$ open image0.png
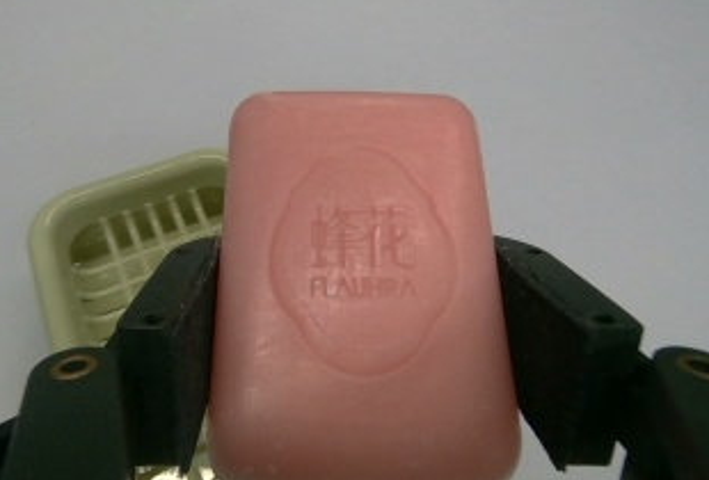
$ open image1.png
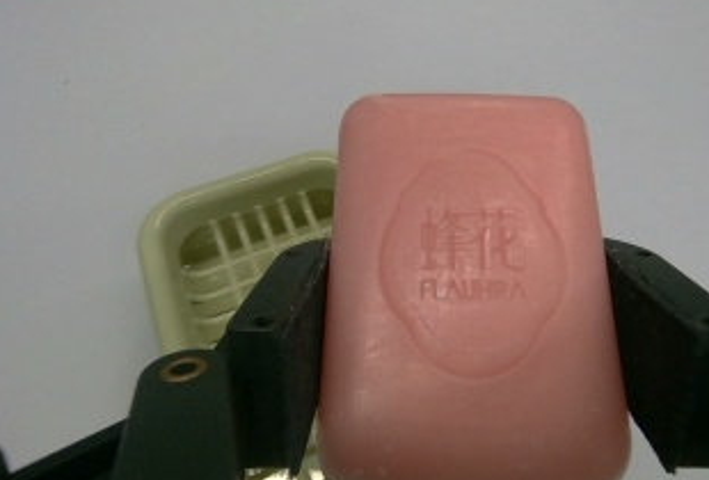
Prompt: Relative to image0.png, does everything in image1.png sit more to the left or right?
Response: right

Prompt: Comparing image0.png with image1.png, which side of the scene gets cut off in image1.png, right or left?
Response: right

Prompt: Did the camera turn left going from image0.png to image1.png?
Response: yes

